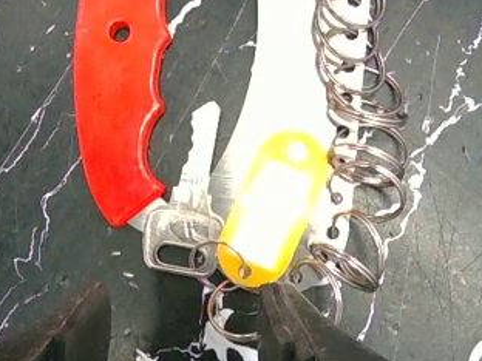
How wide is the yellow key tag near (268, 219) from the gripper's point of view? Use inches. From the image, the width of the yellow key tag near (268, 219) is estimated at 0.8 inches.
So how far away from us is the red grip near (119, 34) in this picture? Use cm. From where the picture was taken, the red grip near (119, 34) is about 19.1 centimeters away.
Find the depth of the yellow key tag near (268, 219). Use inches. Seen from the camera, the yellow key tag near (268, 219) lies at a depth of 7.0 inches.
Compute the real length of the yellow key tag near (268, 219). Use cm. The length of the yellow key tag near (268, 219) is about 4.8 centimeters.
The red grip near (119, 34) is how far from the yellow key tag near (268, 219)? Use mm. distance from the yellow key tag near (268, 219) to the red grip near (119, 34) is roughly 75 millimeters
